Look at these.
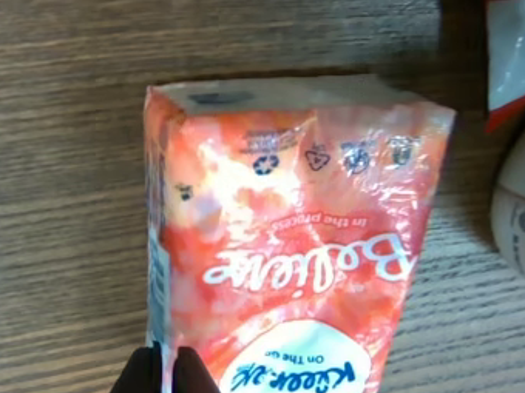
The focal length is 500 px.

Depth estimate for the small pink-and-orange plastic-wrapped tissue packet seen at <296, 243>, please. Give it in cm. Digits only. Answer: 9.5
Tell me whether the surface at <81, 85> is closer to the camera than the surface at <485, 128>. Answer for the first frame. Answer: yes
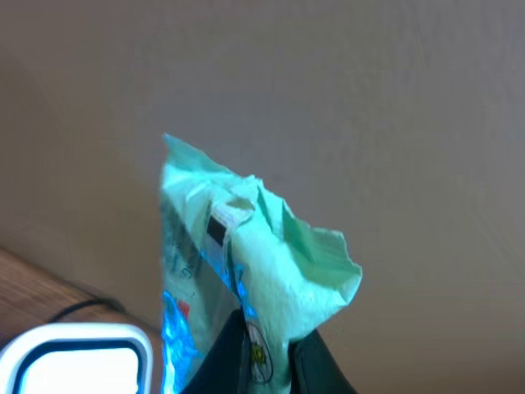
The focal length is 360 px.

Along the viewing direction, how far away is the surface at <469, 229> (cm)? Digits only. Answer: 26.7
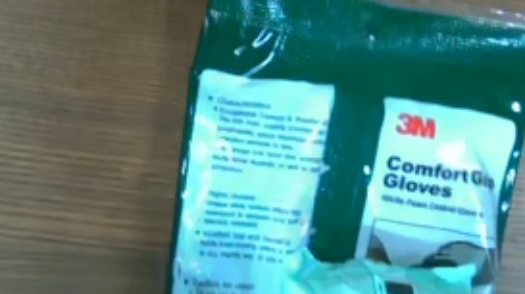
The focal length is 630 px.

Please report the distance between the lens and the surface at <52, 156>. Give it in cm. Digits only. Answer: 23.2
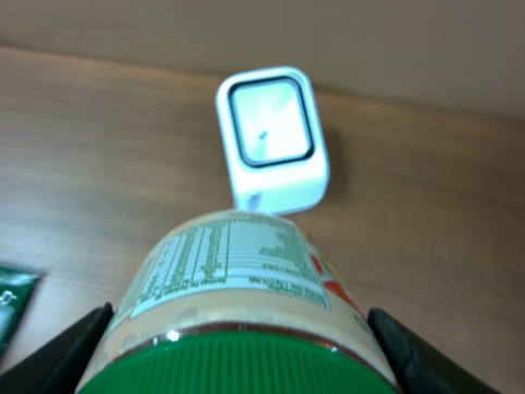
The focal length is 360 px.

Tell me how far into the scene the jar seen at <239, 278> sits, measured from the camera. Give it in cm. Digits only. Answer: 7.4
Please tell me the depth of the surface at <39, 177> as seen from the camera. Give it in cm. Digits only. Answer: 36.9
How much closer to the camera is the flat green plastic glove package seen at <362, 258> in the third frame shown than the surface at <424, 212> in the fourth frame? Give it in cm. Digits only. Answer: 13.5
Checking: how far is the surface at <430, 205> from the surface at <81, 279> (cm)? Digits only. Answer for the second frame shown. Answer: 27.9
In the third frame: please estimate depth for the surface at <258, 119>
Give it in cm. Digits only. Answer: 23.3
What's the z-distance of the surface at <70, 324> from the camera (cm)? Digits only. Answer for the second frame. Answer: 19.2
